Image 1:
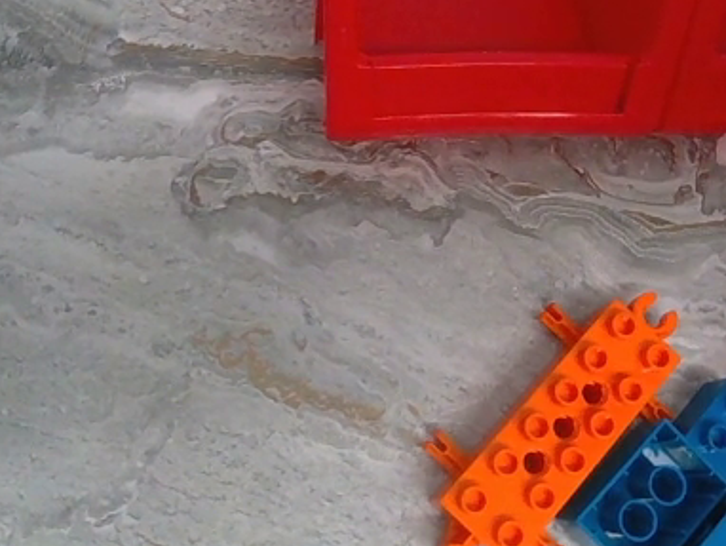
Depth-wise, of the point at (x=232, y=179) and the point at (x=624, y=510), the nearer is the point at (x=624, y=510).
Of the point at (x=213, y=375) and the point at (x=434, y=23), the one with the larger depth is the point at (x=434, y=23).
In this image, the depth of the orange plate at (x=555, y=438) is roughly 24.6cm.
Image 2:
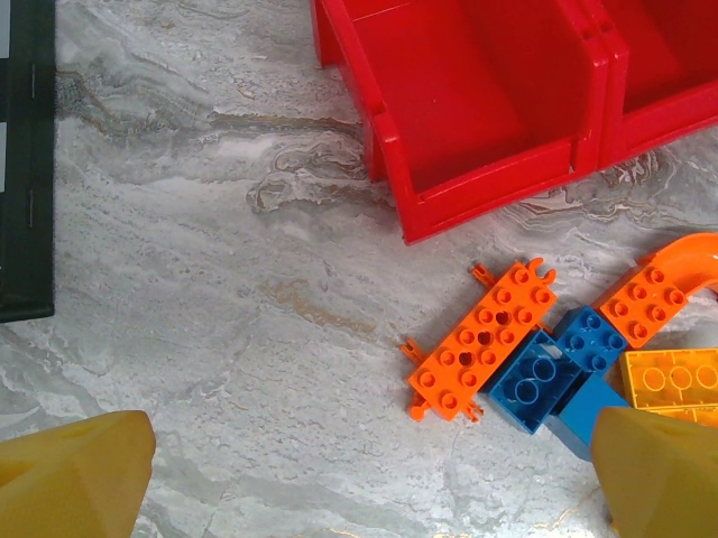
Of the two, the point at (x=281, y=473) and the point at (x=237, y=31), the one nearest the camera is the point at (x=281, y=473).
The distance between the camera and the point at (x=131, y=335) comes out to 24.9cm.
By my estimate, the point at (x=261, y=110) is 28.7cm from the camera.
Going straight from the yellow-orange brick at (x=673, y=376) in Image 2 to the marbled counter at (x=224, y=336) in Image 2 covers 25.6cm.
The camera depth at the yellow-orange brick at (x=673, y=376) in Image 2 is 24.7cm.
